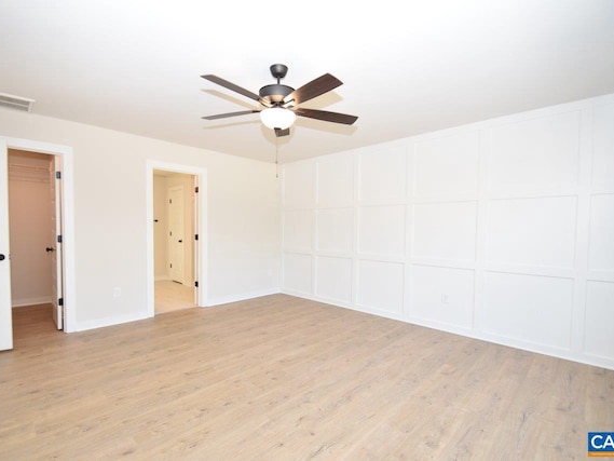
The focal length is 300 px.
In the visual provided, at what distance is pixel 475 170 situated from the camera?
3.68 meters

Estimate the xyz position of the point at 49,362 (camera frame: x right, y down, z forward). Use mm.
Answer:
(-2498, 1275, 2895)

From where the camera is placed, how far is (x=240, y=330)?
3.86 meters

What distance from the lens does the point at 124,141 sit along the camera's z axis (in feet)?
13.3

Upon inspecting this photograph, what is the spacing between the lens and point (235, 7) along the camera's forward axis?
1.72 meters

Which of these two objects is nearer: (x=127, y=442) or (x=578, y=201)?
(x=127, y=442)

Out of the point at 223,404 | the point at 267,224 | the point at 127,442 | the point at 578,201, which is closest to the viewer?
the point at 127,442

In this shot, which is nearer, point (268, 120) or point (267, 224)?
point (268, 120)

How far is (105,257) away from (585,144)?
5.58 metres

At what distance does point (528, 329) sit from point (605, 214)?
1.37m

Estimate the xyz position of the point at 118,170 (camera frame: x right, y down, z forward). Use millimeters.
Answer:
(-2531, -807, 4020)

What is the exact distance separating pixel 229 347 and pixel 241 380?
766 millimetres

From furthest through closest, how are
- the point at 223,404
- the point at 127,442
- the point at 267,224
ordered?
the point at 267,224, the point at 223,404, the point at 127,442

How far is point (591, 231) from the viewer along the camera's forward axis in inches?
117

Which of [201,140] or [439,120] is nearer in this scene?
[439,120]

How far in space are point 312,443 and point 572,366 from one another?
2728 mm

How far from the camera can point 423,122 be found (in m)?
3.62

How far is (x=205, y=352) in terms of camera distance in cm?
321

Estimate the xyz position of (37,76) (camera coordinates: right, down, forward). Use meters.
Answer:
(-2.27, -1.29, 2.51)

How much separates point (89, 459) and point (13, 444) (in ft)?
1.81

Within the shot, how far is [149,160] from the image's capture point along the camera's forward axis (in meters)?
4.29

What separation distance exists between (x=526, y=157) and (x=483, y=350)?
2.15m

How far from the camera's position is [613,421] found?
2.15m
